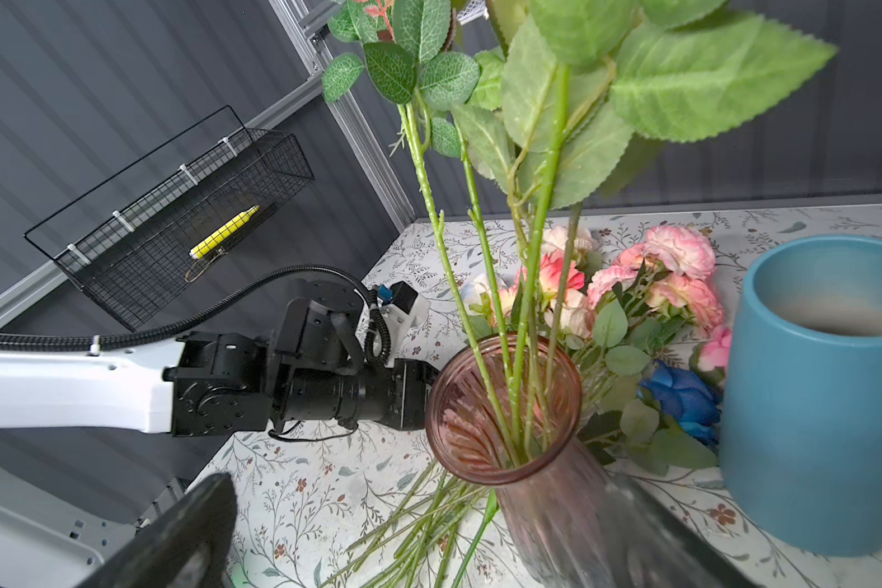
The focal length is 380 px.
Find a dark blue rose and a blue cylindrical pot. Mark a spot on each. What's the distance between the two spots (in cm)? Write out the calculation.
Dark blue rose: pixel (686, 399), depth ≈ 32.8 cm
Blue cylindrical pot: pixel (847, 315), depth ≈ 21.7 cm
Gap in the image plane ≈ 7.9 cm
Depth gap = 32.8 − 21.7 = 11.1 cm
Distance = √(gap in the image plane² + depth gap²) = √(7.9² + 11.1²) = 13.6 cm
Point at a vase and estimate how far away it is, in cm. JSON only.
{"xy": [548, 493], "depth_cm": 24.3}
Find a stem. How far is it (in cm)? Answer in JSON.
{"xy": [402, 108], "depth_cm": 22.9}
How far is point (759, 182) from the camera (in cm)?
51.1
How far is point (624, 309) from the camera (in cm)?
42.8
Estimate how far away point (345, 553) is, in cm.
44.8
